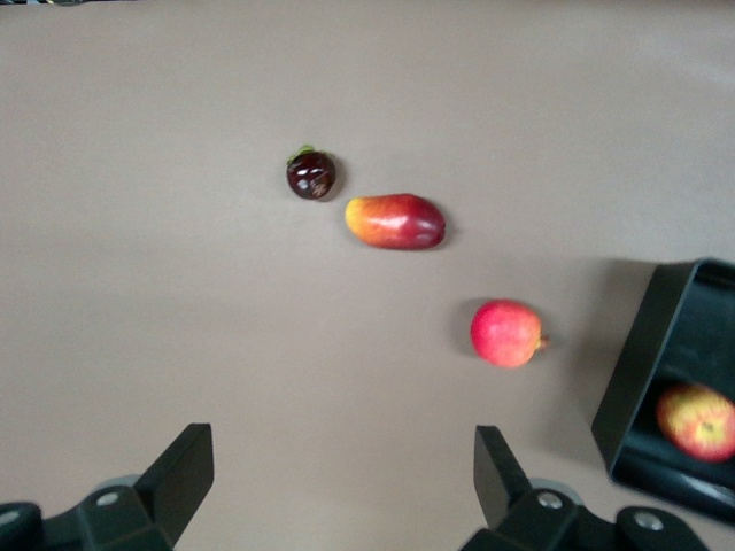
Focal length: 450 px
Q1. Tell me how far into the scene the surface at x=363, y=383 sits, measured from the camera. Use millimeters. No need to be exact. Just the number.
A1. 594

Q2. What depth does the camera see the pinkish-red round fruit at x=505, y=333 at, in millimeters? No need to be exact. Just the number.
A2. 481

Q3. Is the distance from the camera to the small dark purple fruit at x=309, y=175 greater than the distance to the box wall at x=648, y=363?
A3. Yes.

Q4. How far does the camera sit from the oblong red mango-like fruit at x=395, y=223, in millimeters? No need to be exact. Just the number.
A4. 509

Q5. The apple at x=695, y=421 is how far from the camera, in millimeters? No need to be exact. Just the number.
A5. 454

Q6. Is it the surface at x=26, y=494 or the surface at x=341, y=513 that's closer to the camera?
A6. surface at x=341, y=513

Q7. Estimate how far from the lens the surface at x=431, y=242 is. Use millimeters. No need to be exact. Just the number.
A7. 519

